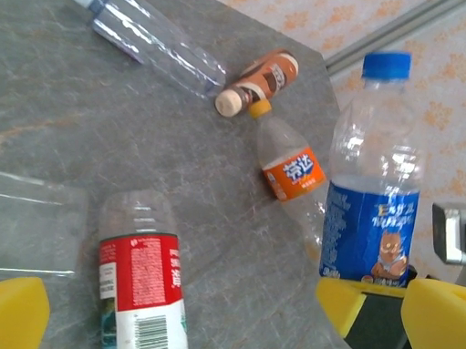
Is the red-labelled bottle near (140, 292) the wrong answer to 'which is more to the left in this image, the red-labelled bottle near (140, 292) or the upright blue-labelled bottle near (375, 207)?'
no
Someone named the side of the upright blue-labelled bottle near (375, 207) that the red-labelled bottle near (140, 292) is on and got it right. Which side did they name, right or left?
left
